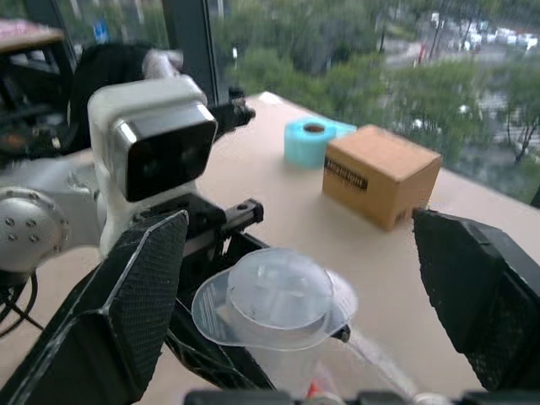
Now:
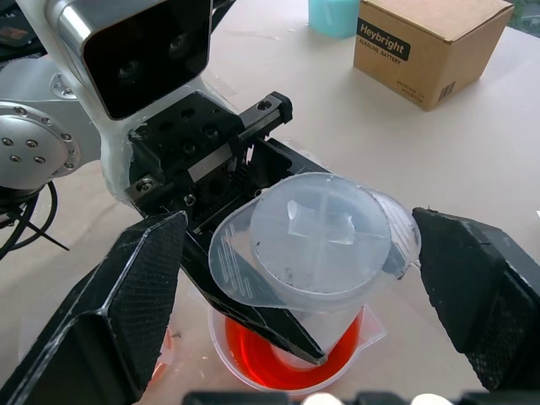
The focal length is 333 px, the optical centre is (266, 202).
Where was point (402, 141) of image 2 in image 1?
[366, 258]
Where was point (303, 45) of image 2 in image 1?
[280, 172]
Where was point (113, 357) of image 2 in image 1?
on the gripper
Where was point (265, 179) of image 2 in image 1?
hidden
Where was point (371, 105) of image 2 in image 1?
[338, 225]
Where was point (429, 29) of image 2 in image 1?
[381, 169]
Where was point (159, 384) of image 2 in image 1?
out of view
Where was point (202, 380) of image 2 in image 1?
out of view
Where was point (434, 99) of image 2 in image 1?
[389, 223]
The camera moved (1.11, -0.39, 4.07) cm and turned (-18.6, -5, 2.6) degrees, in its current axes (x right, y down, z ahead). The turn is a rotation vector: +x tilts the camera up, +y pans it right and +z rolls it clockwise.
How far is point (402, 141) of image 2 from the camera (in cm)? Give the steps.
In image 1: (366, 258)
Lens distortion: small
With the camera's turn undone = (366, 258) rotated by (18.6, 5, -2.6) degrees = (399, 143)
Disparity in x = 399 − 402 = -3 px, too small to triangulate
Depth ≈ 37.1 cm
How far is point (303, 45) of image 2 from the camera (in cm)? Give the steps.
In image 1: (280, 172)
Lens distortion: small
With the camera's turn undone = (280, 172) rotated by (18.6, 5, -2.6) degrees = (308, 53)
Disparity in y = 53 − 45 = 8 px, too small to triangulate
Depth ≈ 49.0 cm
